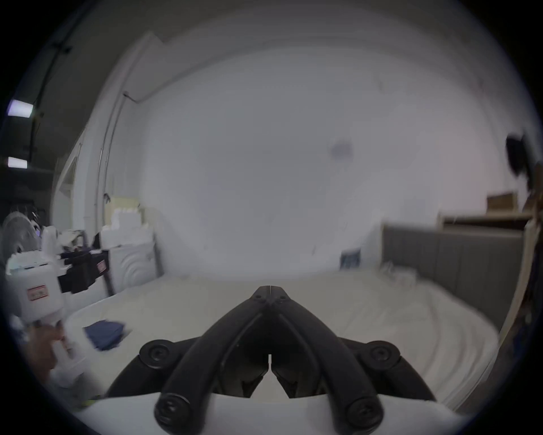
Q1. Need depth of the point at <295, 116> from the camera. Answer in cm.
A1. Estimated at 129.2 cm.

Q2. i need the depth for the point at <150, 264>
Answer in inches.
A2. Looks like 49.3 in.

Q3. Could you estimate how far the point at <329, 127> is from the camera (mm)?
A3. That's 1252 mm.

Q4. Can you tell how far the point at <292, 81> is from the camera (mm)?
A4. Close to 1278 mm.

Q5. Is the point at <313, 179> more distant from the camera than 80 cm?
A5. Yes

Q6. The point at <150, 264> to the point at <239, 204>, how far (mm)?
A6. Best guess: 1098 mm.

